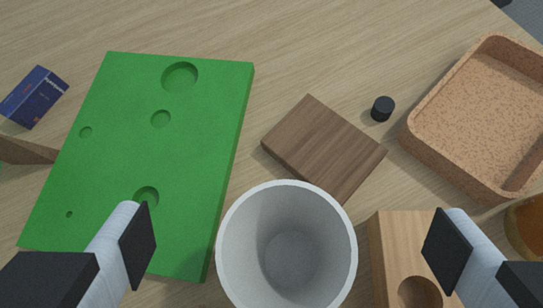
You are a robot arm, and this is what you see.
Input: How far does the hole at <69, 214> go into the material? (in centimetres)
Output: 0.4 cm
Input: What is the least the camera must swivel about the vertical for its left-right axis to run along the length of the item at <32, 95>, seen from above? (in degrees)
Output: 61 degrees
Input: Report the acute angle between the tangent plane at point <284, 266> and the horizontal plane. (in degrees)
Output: 0 degrees
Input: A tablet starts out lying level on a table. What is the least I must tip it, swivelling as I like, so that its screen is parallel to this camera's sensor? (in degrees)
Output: 23 degrees
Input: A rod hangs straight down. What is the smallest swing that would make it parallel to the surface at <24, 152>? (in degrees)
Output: 0 degrees
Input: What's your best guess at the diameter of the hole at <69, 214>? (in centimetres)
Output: 0.6 cm
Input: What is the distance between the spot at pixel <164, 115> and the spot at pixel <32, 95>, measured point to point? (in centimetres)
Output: 13.4 cm
